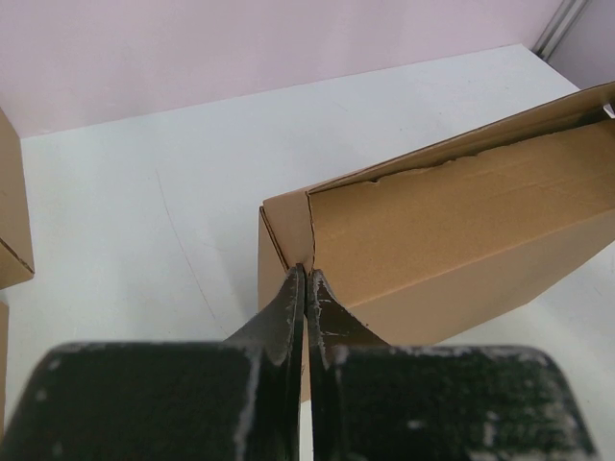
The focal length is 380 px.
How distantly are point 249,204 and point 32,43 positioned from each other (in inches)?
9.83

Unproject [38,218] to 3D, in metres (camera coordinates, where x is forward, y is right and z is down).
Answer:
(0.360, -0.263, -0.014)

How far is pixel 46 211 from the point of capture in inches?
14.36

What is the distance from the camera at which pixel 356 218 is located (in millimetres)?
183

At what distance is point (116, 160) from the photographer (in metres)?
0.410

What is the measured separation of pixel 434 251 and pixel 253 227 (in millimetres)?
239

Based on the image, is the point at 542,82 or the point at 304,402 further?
the point at 542,82

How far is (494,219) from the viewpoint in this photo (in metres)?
0.190

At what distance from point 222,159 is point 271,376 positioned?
41.1 centimetres

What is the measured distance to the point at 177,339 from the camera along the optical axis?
313mm

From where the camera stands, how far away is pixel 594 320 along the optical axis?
1.218 feet

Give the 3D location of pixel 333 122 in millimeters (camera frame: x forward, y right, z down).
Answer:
(488, 30, -144)

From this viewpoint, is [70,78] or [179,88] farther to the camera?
[179,88]

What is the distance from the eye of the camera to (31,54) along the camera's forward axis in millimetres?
354

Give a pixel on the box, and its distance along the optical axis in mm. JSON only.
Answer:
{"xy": [462, 230], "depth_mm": 185}

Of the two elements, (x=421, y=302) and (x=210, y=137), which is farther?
(x=210, y=137)

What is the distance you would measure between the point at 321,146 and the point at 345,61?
15.6 centimetres

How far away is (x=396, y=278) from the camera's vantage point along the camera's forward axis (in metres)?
0.167
